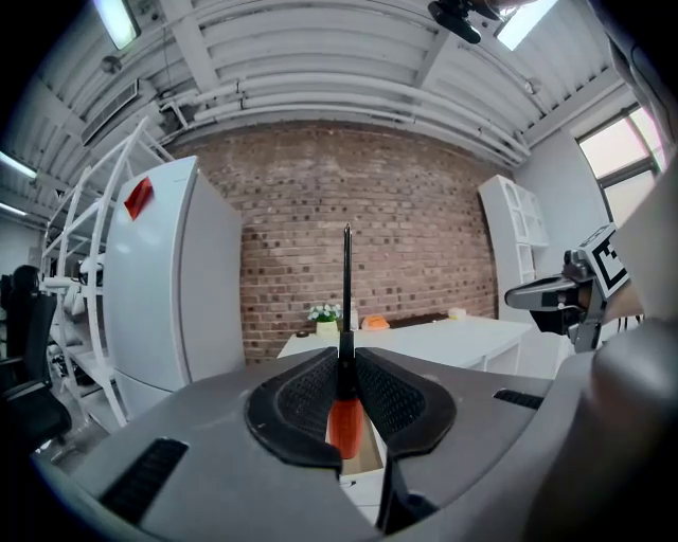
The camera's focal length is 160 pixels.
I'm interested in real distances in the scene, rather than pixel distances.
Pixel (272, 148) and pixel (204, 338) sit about 138 centimeters from each other.
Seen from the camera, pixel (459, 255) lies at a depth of 118 centimeters.
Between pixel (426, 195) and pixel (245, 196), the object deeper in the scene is pixel (426, 195).
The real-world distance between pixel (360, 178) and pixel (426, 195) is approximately 57 centimeters.
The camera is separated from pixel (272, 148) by 105 centimeters.
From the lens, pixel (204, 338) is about 49 centimeters away.
